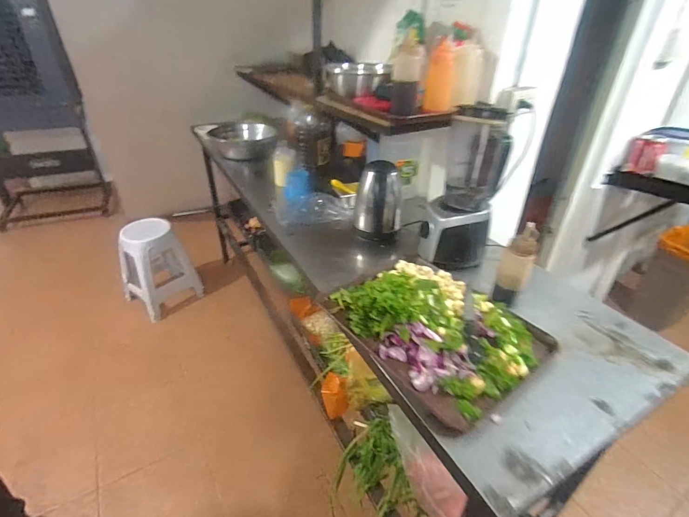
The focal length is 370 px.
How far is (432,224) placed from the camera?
1.018 m

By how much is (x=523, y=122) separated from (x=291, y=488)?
5.165 ft

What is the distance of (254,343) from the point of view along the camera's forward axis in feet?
7.251

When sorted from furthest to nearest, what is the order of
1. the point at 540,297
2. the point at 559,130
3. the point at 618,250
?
the point at 618,250
the point at 559,130
the point at 540,297

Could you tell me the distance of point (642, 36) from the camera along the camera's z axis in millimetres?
1497

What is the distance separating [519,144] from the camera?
45.28 inches

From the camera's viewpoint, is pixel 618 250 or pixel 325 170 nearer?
pixel 325 170

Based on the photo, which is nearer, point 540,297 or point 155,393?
point 540,297

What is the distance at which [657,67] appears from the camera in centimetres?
161.2

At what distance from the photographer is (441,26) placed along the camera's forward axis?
1193mm

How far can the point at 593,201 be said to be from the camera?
1.845m

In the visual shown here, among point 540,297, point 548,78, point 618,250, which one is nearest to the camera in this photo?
point 540,297

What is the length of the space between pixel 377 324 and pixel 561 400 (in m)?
0.378

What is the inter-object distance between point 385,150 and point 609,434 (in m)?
1.081

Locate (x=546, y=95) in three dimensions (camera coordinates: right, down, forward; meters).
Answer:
(0.729, -0.587, 1.338)

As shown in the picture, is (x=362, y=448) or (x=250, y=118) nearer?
(x=362, y=448)

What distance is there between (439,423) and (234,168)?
152.5 centimetres

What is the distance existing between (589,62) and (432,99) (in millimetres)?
1094

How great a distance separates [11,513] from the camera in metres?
1.336

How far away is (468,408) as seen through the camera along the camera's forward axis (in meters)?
0.665

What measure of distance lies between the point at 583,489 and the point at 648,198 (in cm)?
148.7

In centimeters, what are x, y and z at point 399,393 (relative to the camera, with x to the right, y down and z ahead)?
(10.2, 25.3, 69.5)

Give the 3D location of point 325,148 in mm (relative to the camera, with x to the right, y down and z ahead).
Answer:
(-80, -469, 1573)
